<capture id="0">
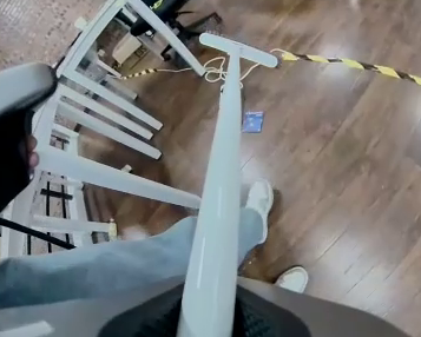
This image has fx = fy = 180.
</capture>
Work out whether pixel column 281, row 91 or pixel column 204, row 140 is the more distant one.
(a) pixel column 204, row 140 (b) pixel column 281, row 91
(a) pixel column 204, row 140
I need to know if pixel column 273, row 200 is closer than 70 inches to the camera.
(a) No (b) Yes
(b) Yes
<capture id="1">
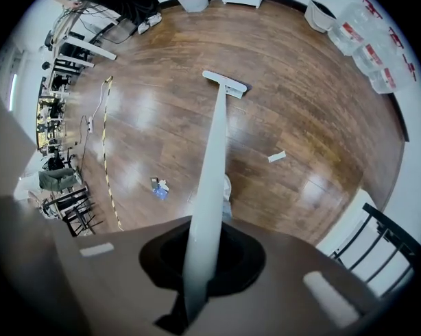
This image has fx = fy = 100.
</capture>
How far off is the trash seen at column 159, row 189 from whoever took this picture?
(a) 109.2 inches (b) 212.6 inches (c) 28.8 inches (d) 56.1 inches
(c) 28.8 inches
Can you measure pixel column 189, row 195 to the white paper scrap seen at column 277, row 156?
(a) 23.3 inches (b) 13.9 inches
(a) 23.3 inches
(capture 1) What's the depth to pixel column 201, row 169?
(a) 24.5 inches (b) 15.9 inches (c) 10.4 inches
(a) 24.5 inches
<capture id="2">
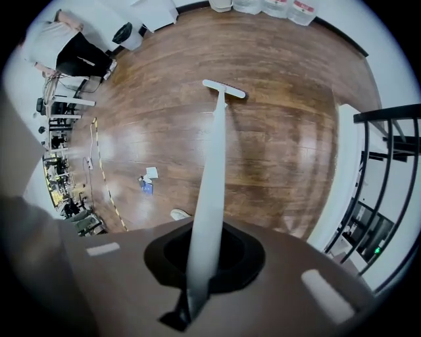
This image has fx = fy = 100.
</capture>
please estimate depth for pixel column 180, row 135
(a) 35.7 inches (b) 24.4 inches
(b) 24.4 inches
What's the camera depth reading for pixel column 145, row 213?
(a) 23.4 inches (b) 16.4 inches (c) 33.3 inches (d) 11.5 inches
(c) 33.3 inches
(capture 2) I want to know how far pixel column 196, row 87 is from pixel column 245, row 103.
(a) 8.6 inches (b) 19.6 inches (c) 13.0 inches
(c) 13.0 inches
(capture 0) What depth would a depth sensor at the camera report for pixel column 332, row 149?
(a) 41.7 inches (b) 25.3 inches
(b) 25.3 inches
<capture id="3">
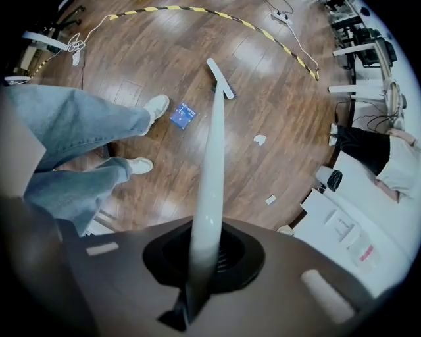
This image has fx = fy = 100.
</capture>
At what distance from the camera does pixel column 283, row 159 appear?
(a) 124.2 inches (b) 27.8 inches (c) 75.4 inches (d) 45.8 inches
(b) 27.8 inches
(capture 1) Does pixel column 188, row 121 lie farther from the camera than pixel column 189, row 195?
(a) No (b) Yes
(a) No
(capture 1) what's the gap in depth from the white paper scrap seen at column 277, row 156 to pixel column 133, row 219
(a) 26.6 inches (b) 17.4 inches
(b) 17.4 inches
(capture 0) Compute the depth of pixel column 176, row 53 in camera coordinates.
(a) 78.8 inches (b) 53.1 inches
(b) 53.1 inches
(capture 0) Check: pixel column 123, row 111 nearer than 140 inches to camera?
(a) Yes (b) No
(a) Yes
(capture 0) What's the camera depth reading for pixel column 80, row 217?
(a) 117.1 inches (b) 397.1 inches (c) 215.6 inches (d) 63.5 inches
(d) 63.5 inches
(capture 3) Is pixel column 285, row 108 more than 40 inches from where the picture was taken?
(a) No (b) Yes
(a) No
